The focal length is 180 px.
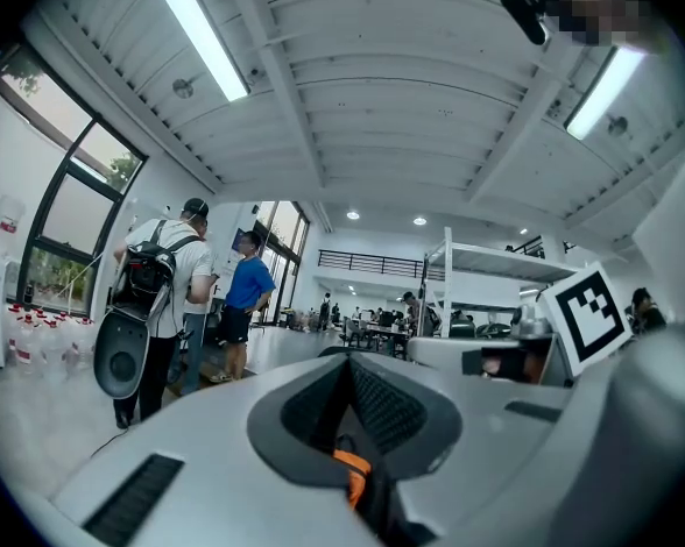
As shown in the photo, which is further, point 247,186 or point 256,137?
point 247,186

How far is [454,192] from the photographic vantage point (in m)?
2.052

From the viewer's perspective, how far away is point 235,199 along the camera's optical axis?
2673 mm

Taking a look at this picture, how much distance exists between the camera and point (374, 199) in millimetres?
2197

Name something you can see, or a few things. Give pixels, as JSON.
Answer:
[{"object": "ceiling strip lights", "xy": [202, 35]}]

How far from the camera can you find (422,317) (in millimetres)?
1825

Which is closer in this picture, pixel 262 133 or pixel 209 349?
pixel 262 133

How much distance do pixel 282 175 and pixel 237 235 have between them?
5.961ft

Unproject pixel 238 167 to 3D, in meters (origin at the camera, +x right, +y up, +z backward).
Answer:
(-1.620, 1.652, -2.247)

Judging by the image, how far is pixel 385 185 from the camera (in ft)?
7.131

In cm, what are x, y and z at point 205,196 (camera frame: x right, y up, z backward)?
(-241.8, 136.0, -249.6)

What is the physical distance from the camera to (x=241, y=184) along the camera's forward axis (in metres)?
2.612

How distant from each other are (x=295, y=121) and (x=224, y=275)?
3.110m

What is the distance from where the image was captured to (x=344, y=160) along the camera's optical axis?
1.970 m

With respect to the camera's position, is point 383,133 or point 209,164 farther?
point 209,164

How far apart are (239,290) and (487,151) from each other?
3057mm

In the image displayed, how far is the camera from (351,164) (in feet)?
6.664

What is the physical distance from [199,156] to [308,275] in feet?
15.411
